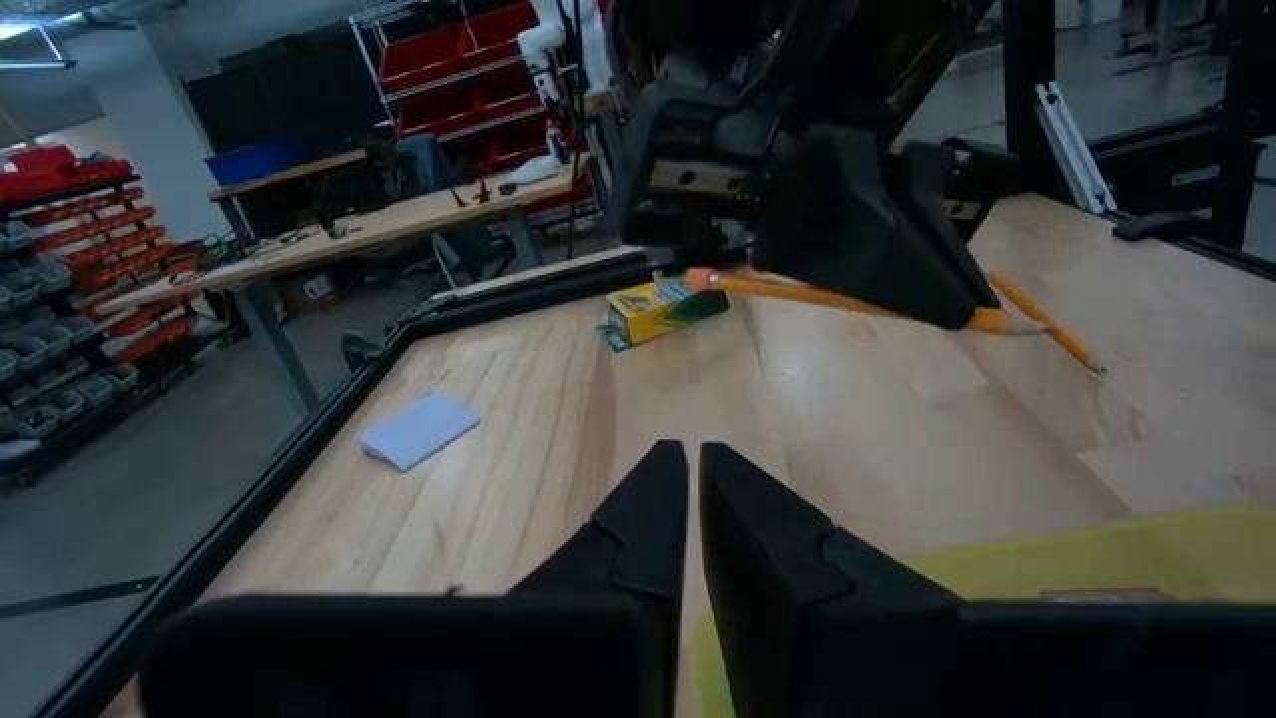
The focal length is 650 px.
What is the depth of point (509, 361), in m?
0.646
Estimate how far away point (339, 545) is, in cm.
42.8
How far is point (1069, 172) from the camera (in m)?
0.622
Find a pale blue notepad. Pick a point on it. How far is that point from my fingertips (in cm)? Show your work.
Where the fingertips would meet: pixel (702, 479), depth ~ 11.0 cm
Pale blue notepad: pixel (409, 435), depth ~ 55.7 cm
Forward = object depth - fingertip depth = 55.7 - 11.0 = 44.7 cm
Right of the fingertips ~ -21.1 cm
Down from the fingertips ~ 4.1 cm
Total distance = sqrt(forward**2 + right**2 + down**2) = sqrt(44.7**2 + (-21.1)**2 + 4.1**2) = 49.6 cm
